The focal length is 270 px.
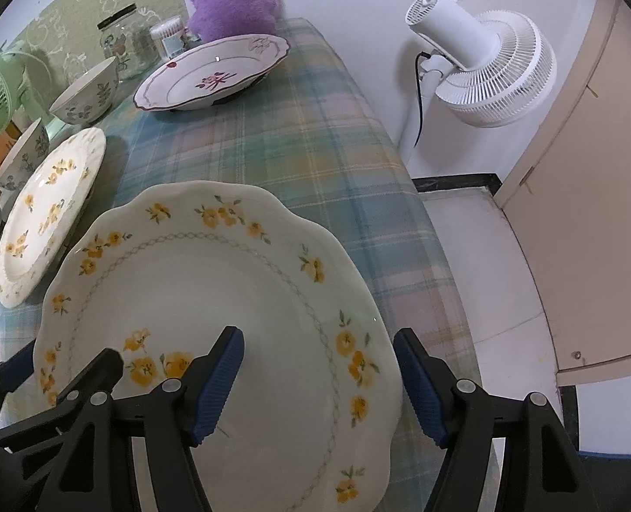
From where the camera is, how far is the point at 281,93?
0.724 ft

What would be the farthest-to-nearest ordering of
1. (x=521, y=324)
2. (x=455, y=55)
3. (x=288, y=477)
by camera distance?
(x=521, y=324) → (x=455, y=55) → (x=288, y=477)

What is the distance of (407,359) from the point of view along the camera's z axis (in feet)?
0.30

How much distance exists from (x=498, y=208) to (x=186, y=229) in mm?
1269

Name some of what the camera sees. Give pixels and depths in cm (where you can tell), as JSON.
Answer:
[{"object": "larger flowered plate", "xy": [44, 212]}, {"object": "red-patterned plate", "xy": [210, 78], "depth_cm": 24.5}, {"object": "white floor fan", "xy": [486, 68], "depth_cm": 30.4}, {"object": "scalloped white plate", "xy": [215, 286], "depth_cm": 13.0}]

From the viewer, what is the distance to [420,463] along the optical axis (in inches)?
3.82

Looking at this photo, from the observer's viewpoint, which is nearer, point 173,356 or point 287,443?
point 287,443

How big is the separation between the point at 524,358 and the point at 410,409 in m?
1.02

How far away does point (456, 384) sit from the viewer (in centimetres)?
7.0

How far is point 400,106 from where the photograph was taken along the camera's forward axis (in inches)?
24.66

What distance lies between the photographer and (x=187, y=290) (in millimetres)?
131

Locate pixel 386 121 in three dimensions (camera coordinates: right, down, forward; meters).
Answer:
(0.199, -0.381, 0.673)

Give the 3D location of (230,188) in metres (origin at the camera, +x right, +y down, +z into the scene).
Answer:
(-0.042, -0.033, 0.124)

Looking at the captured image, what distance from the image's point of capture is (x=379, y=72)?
521 millimetres

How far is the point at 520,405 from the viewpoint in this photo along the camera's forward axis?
0.195ft

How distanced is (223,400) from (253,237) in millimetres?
74

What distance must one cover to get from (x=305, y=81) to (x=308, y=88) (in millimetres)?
16

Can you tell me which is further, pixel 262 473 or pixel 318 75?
pixel 318 75
